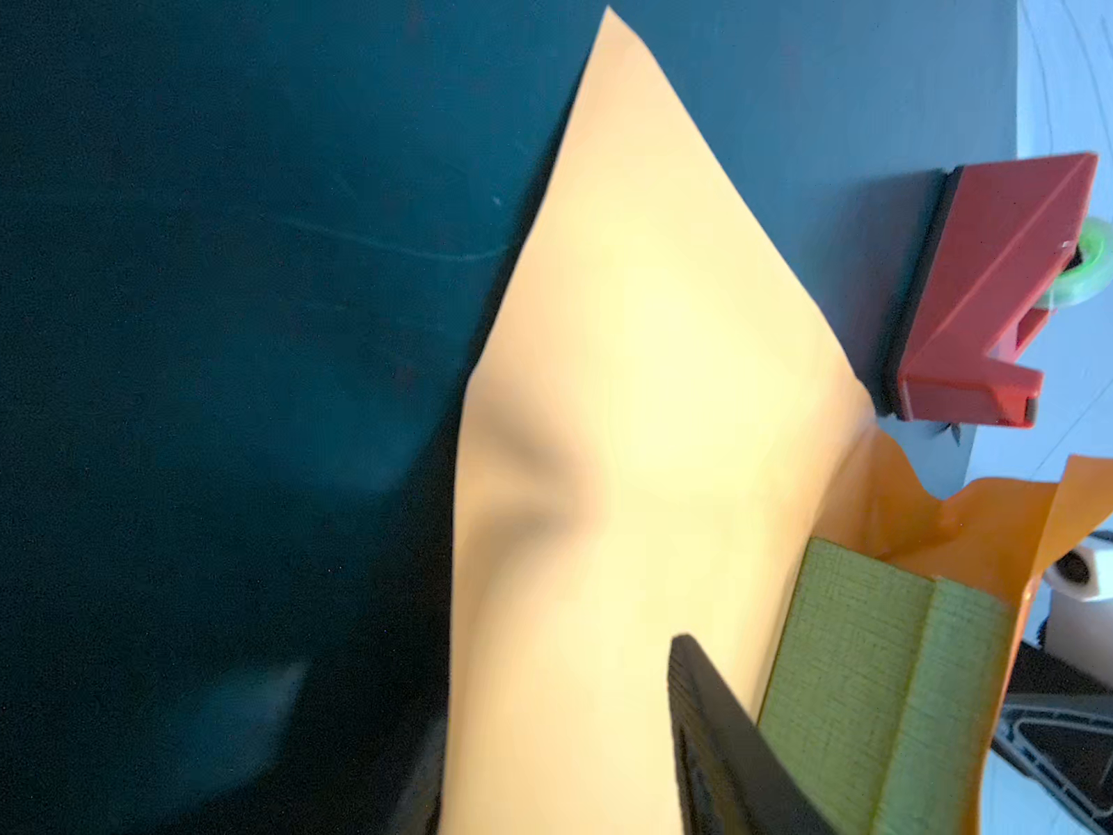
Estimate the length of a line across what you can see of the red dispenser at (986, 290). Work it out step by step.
Physical size ≈ 15.5 cm
Endpoints: (953, 423), (1020, 160)
Apparent size = √((1020 − 953)² + (423 − 160)²) = 271 px
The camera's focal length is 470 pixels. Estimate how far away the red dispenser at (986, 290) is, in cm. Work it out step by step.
Depth = focal length × physical size ÷ apparent size = 470 × 15.5 ÷ 271 = 26.9 cm
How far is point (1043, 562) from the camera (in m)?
0.177
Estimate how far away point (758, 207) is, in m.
0.149
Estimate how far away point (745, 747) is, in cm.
6.5
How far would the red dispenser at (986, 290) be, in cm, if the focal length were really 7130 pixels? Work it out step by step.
Depth = focal length × physical size ÷ apparent size = 7130 × 15.5 ÷ 271 = 407.8 cm
